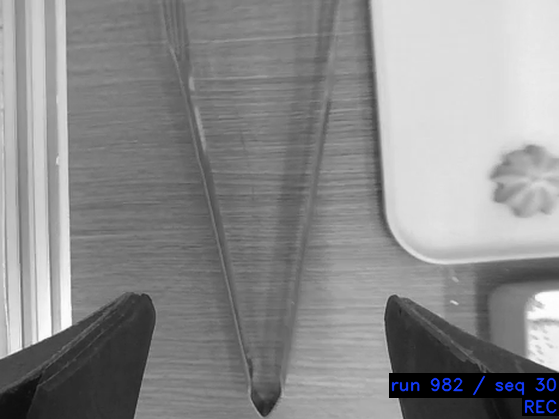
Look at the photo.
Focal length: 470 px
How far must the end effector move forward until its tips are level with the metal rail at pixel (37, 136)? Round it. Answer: Roughly 7 inches.
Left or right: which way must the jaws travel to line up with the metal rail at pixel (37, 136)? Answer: Left, I think.
